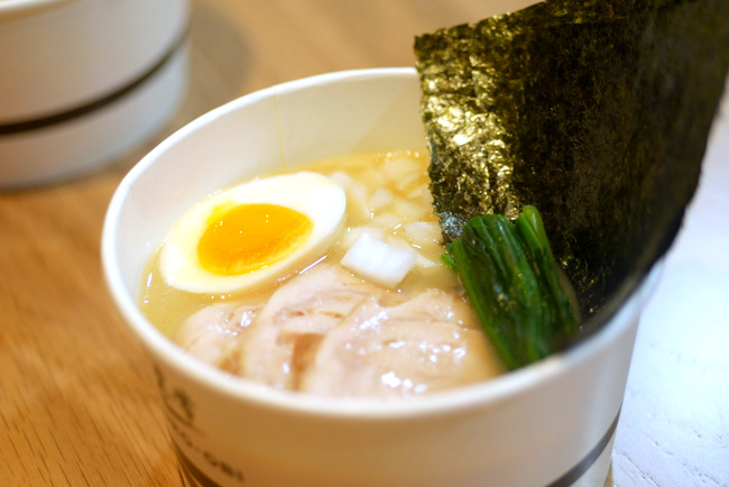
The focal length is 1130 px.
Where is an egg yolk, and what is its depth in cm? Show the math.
Location: (250, 238)
Endpoints: (197, 253), (311, 221)
Size in pixels = √((311 − 197)² + (253 − 221)²) = 118 px
Physical size ≈ 3.5 cm
Distance from the camera = focal length × physical size / size in pixels = 1130 × 3.5 / 118 = 33.5 cm
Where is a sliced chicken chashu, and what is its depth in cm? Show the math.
Location: (402, 350)
Endpoints: (303, 375), (485, 337)
Size in pixels = √((485 − 303)² + (375 − 337)²) = 186 px
Physical size ≈ 4.6 cm
Distance from the camera = focal length × physical size / size in pixels = 1130 × 4.6 / 186 = 27.9 cm
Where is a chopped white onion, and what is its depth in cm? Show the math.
Location: (379, 260)
Endpoints: (344, 254), (412, 267)
Size in pixels = √((412 − 344)² + (267 − 254)²) = 69 px
Physical size ≈ 2.0 cm
Distance from the camera = focal length × physical size / size in pixels = 1130 × 2.0 / 69 = 32.8 cm
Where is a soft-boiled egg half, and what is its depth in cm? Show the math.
Location: (254, 232)
Endpoints: (162, 268), (343, 196)
Size in pixels = √((343 − 162)² + (268 − 196)²) = 195 px
Physical size ≈ 5.9 cm
Distance from the camera = focal length × physical size / size in pixels = 1130 × 5.9 / 195 = 34.2 cm
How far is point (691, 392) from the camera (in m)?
0.33
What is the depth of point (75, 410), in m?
0.34
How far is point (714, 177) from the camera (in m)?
0.41
